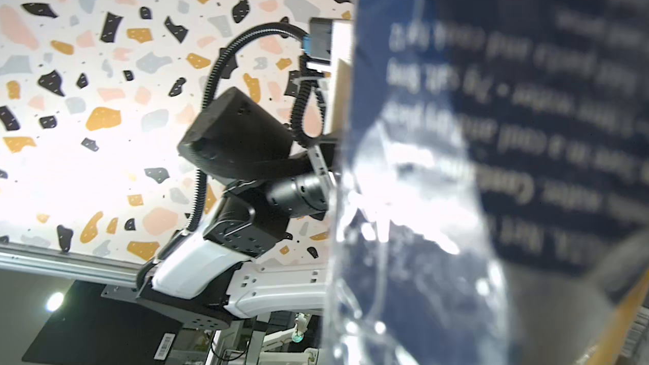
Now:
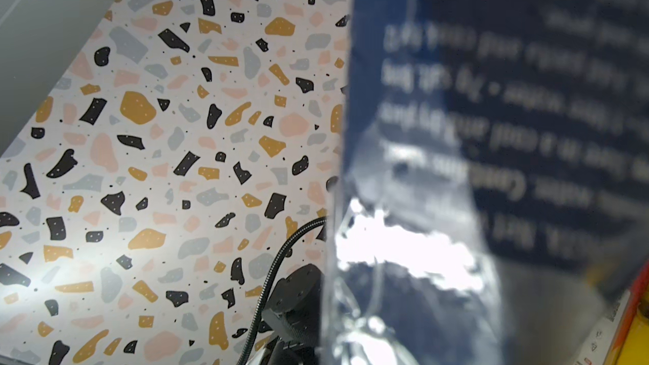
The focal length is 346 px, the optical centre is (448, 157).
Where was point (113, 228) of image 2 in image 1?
[63, 111]
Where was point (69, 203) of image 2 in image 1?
[7, 90]
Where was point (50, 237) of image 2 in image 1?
[6, 128]
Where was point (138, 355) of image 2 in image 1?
[139, 231]
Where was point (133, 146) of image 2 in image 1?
[45, 15]
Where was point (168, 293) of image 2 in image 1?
[146, 171]
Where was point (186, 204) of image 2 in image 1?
[129, 75]
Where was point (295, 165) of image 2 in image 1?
[234, 11]
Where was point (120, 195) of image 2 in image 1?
[55, 74]
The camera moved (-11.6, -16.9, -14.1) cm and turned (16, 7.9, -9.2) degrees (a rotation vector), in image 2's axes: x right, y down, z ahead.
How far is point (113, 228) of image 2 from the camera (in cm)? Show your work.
Match in image 1: (63, 111)
Lens distortion: small
With the camera's turn undone = (63, 111) rotated by (-16, -7.9, 9.2) degrees = (-43, 133)
Shift in x = -43 - 113 = -156 px
Pixels from centre = -43 - 448 = -491 px
Depth = (focal length · move right - pixels from centre · move ahead) / shift = (346 · (-11.6) - (-491) · (-14.1)) / (-156) = (-4013.6 - 6923.1) / (-156) = -10936.7 / (-156) = 70.1 cm
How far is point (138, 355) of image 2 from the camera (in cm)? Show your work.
Match in image 1: (139, 231)
Lens distortion: small, but non-square pixels can throw off triangulation
Depth by eye ≈ 70.0 cm
